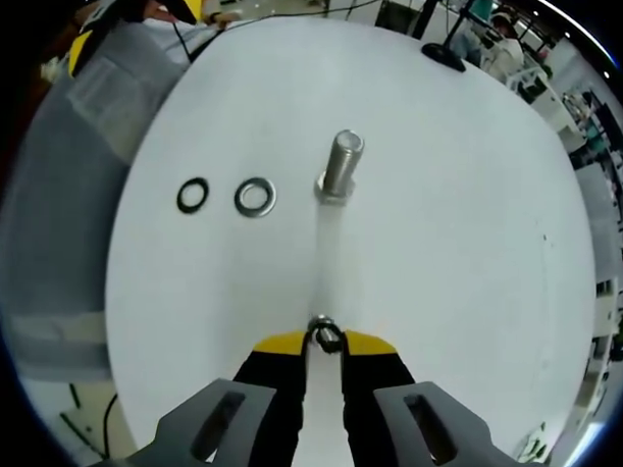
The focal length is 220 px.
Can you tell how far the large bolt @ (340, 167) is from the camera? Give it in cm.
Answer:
roughly 13.3 cm
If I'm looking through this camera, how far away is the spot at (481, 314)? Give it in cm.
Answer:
roughly 15.9 cm
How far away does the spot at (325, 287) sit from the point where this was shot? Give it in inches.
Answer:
roughly 6.3 in
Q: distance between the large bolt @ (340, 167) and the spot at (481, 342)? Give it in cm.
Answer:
roughly 22.2 cm
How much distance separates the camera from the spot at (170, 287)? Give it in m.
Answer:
roughly 0.150 m
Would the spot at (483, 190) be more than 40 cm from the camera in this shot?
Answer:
no
